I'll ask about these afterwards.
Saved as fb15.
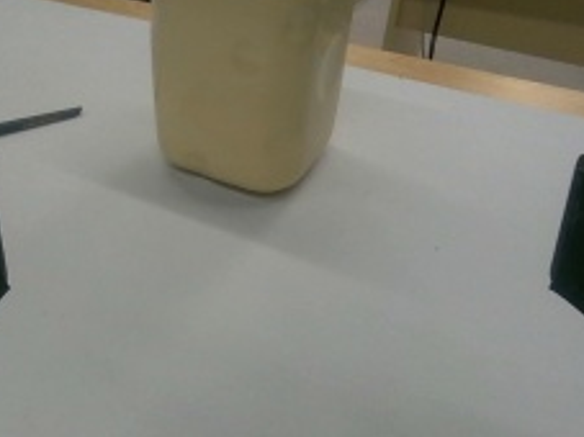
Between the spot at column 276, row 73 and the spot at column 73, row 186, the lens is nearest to the spot at column 276, row 73.
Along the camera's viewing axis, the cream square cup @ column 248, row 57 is 24.0 cm out.
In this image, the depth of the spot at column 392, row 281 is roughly 25.0 cm.
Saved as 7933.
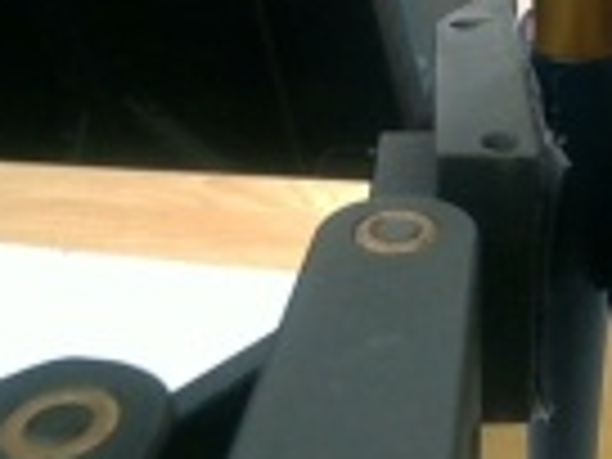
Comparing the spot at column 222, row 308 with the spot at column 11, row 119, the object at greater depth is the spot at column 11, row 119.
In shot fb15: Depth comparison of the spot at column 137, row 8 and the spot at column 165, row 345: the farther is the spot at column 137, row 8.
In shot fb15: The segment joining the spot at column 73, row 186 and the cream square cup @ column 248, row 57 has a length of 11.8 cm.
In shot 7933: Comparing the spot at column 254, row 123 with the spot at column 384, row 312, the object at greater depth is the spot at column 254, row 123.
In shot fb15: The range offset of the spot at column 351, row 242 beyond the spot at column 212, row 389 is 7.1 cm.
